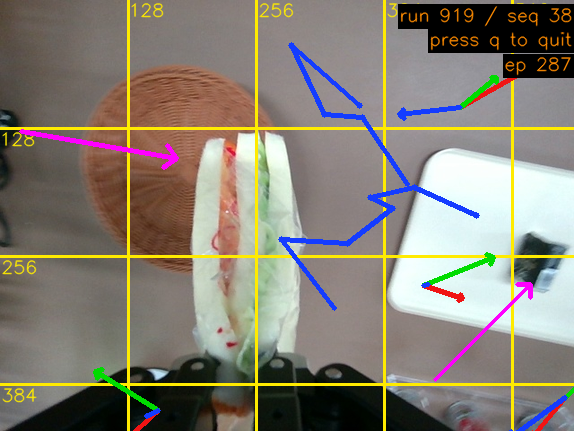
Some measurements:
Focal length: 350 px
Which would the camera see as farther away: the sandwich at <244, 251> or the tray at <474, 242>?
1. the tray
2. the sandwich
1. the tray
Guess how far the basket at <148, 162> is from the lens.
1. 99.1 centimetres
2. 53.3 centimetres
2. 53.3 centimetres
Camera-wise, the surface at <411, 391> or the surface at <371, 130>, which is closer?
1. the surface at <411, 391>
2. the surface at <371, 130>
2. the surface at <371, 130>
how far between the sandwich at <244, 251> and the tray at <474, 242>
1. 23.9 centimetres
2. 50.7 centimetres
2. 50.7 centimetres
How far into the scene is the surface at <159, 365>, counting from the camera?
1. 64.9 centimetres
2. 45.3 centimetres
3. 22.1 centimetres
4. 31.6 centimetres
1. 64.9 centimetres
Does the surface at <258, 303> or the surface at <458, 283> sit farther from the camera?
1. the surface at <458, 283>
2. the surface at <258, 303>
1. the surface at <458, 283>
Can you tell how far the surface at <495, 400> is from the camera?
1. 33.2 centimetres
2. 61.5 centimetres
2. 61.5 centimetres
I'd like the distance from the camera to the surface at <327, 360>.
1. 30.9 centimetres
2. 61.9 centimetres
2. 61.9 centimetres
